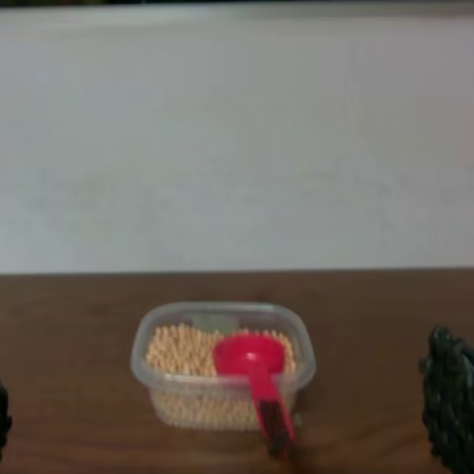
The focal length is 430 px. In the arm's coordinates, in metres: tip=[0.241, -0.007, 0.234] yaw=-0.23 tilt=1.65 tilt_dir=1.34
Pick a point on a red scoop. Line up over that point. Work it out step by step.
Red scoop: pixel (249, 356)
Spot straight below the gripper: below the picture
Error right in the picture ≈ 0.046 m
Error up in the picture ≈ 0.264 m
Picture right, in the arm's axes = (cos(yaw), sin(yaw)) = (cos(-0.23), sin(-0.23)) = (0.974, -0.228)
Picture up, in the arm's axes = (-sin(yaw), cos(yaw)) = (0.228, 0.974)
Move = error right × picture right + error up × picture up = 0.046 × (0.974, -0.228) + 0.264 × (0.228, 0.974) = (0.105, 0.247) m
New position = tip + move = (0.241, -0.007) + (0.105, 0.247) = (0.346, 0.240) m
Length of the move = √(0.105² + 0.247²) = 0.268 m
Already lined up (within 0.02 m)? 0.268 ≥ 0.02, so no
